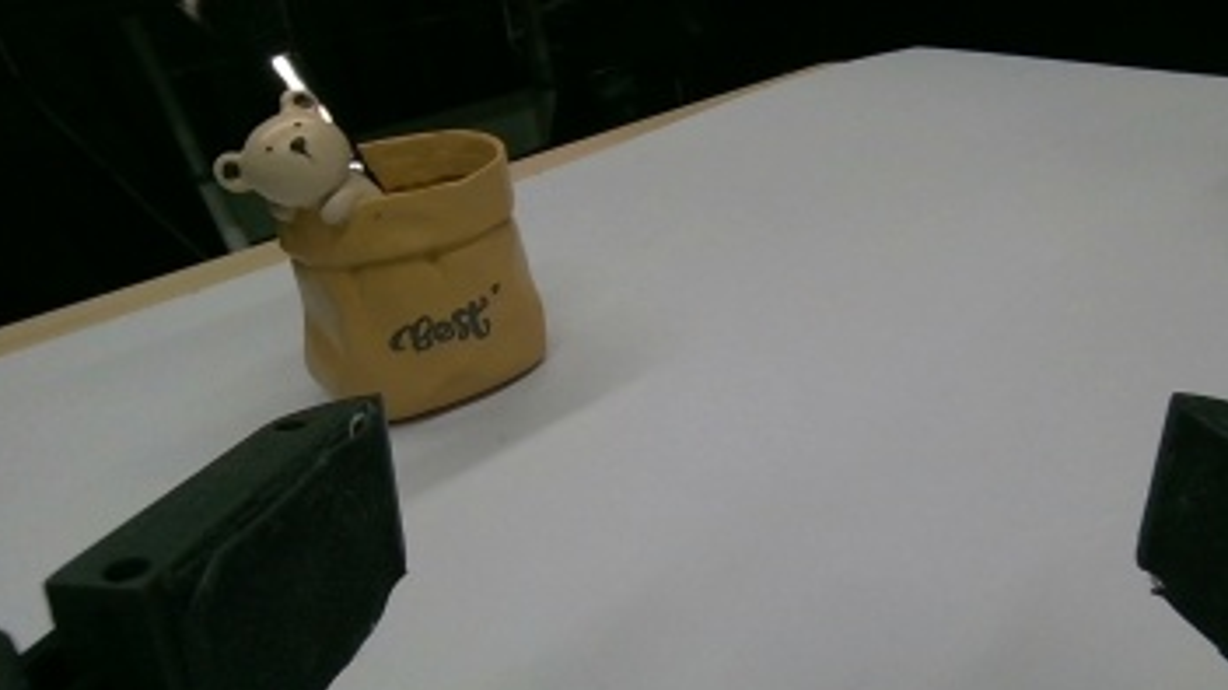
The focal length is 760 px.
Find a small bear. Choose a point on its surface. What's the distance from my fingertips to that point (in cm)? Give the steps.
Where the fingertips would meet: pixel (785, 434), depth ≈ 11.2 cm
Small bear: pixel (292, 166), depth ≈ 20.6 cm
Ahead = object depth - fingertip depth = 20.6 - 11.2 = 9.4 cm
Right of the fingertips ≈ -12.6 cm
Down from the fingertips ≈ -7.1 cm
Total distance = sqrt(ahead^2 + right^2 + down^2) = sqrt(9.4^2 + (-12.6)^2 + (-7.1)^2) = 17.2 cm
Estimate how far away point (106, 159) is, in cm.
145.3
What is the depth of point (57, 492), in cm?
24.1
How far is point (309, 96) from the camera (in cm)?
21.7
